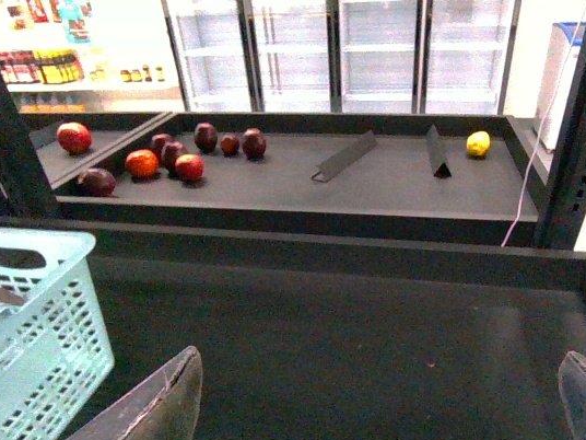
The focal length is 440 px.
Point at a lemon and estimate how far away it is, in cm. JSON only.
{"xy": [478, 141], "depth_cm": 129.4}
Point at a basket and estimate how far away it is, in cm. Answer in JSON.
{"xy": [45, 330], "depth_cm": 45.7}
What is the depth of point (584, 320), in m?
0.712
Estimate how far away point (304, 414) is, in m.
0.568
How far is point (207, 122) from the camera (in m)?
1.566
